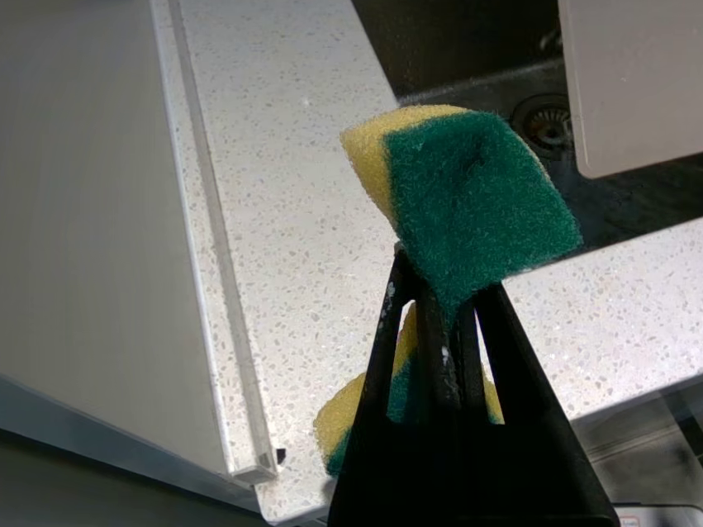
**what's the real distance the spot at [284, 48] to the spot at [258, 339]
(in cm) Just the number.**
23.9

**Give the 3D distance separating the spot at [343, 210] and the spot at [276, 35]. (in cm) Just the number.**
18.1

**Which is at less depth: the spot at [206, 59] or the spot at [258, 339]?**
spot at [258, 339]

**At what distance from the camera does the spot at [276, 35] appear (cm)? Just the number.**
42.1

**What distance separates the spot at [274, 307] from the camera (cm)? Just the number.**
28.7

